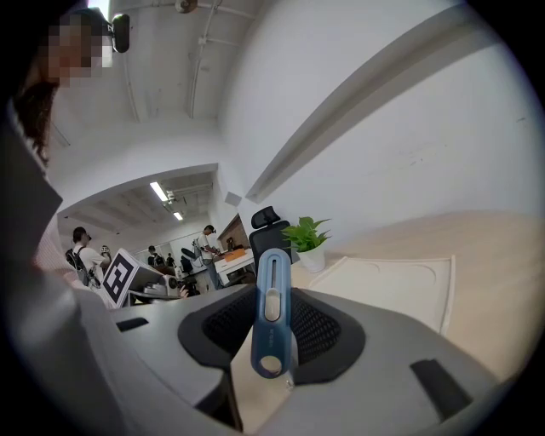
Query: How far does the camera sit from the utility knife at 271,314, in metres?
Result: 0.09 meters.
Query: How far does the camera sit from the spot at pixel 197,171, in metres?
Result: 1.70 meters.
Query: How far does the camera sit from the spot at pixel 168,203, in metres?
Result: 3.47 meters.
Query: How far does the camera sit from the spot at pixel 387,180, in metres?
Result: 0.51 meters.
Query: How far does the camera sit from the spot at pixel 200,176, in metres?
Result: 3.35 meters.
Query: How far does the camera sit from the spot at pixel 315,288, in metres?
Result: 0.25 meters.
